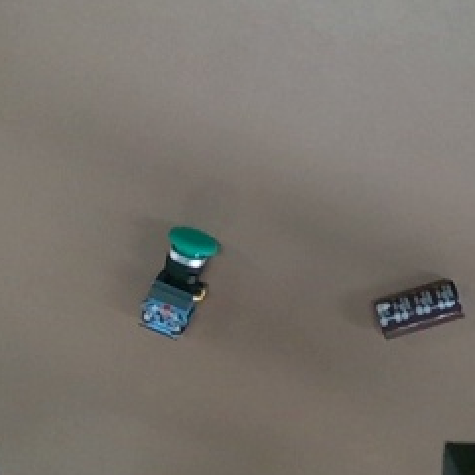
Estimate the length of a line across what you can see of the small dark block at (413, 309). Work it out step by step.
Physical size: about 6.4 cm
Edge pixels: (377, 321), (460, 296)
Size in pixels = sqrt((460 - 377)^2 + (321 - 296)^2) = 87 px
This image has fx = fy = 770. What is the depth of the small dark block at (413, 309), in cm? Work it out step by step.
Depth = focal length * physical size / size in pixels = 770 * 6.4 / 87 = 56.6 cm
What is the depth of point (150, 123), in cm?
57.5
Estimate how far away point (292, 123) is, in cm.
56.8
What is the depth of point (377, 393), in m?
0.603
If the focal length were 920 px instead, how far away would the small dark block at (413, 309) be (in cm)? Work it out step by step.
Depth = focal length * physical size / size in pixels = 920 * 6.4 / 87 = 67.7 cm
